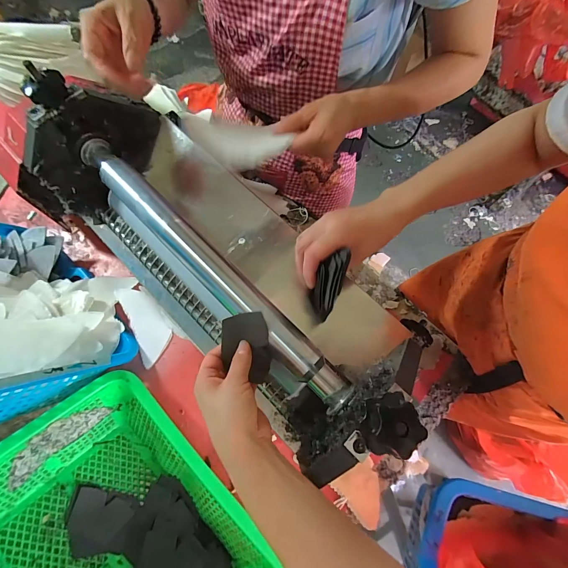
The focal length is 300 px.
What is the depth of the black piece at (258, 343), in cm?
34.4
